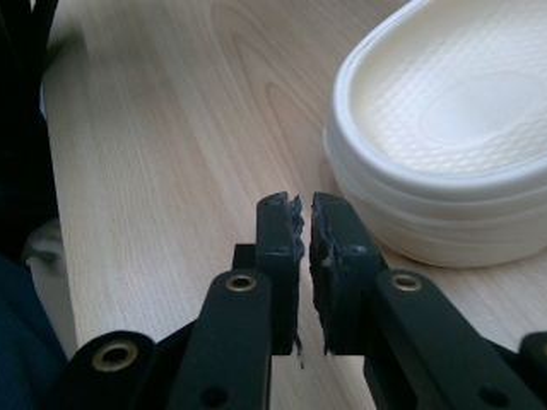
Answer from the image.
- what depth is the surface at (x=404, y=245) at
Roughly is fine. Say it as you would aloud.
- Thirteen centimetres
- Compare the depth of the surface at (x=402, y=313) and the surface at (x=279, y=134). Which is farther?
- The surface at (x=279, y=134)
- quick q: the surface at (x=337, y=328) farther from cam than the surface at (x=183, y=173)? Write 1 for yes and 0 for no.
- 0
